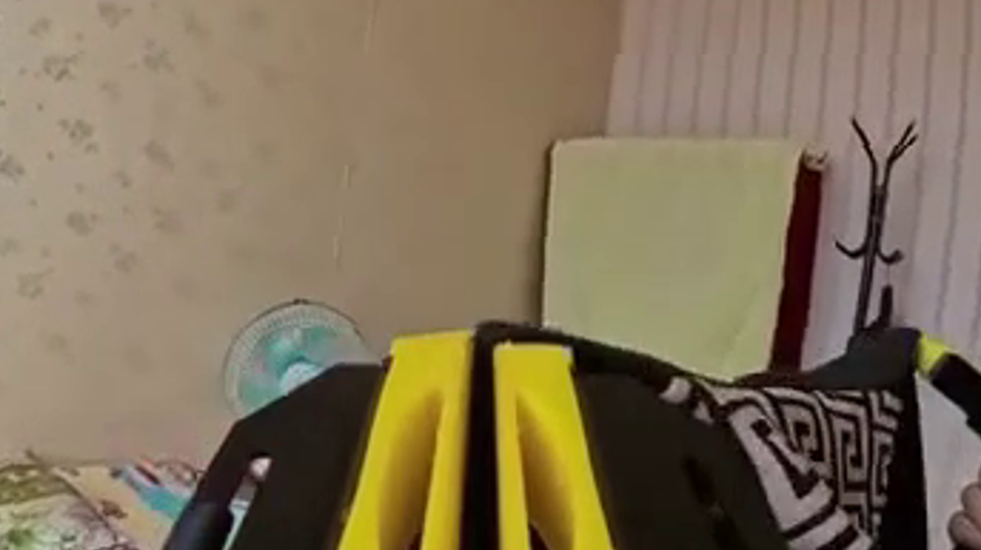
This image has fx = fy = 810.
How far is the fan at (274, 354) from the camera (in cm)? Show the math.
True span ~ 32.9 cm
Edges: (223, 376), (349, 322)
Span in the image = sqrt((349 - 223)**2 + (376 - 322)**2) = 137 px
Depth = focal length * true span / span in the image = 810 * 32.9 / 137 = 194.5 cm
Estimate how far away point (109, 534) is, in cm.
149.8
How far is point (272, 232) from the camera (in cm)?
213.2
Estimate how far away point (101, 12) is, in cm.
164.4
